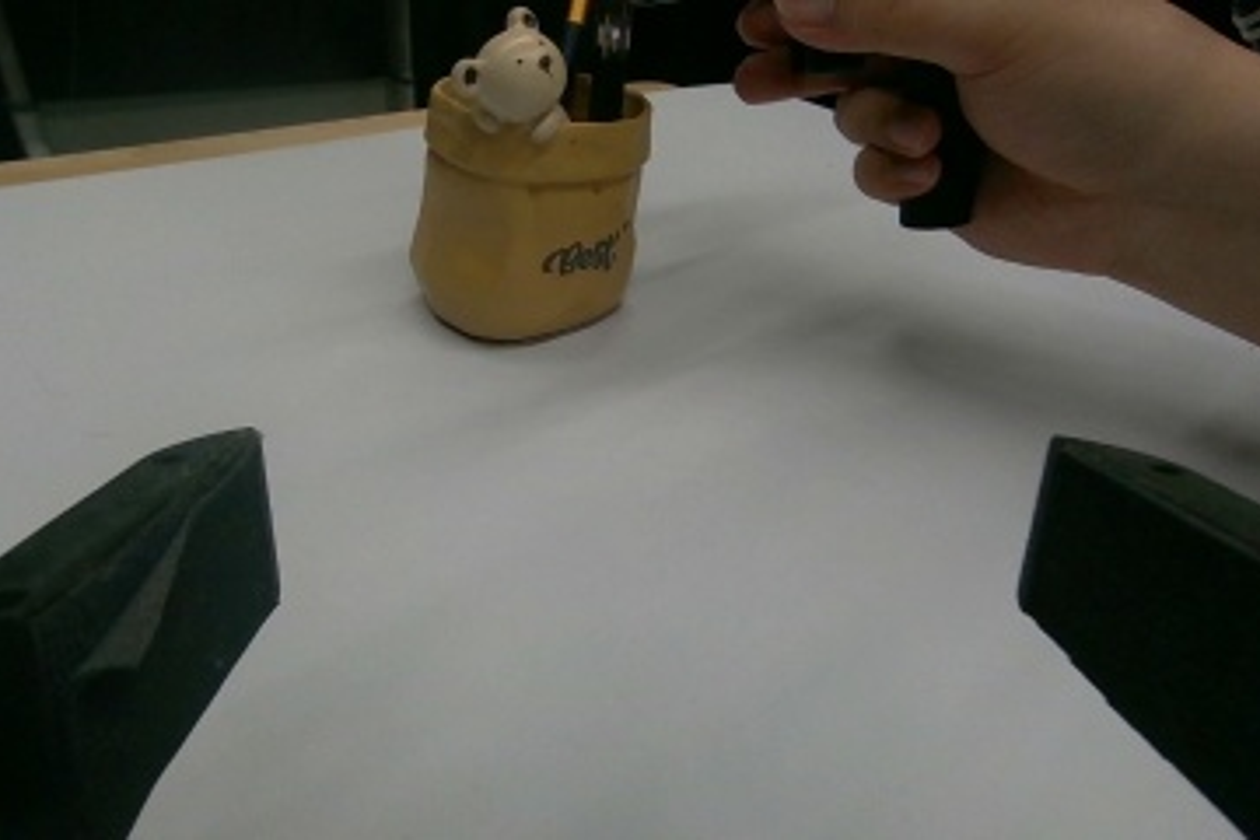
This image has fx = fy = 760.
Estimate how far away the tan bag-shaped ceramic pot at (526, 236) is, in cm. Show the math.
Physical size ≈ 7.4 cm
Edges: (424, 198), (633, 225)
Size in pixels = √((633 − 424)² + (225 − 198)²) = 211 px
Depth = focal length × physical size ÷ size in pixels = 760 × 7.4 ÷ 211 = 26.7 cm
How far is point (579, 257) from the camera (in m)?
0.265
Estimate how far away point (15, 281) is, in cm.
28.3
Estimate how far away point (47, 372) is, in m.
0.241
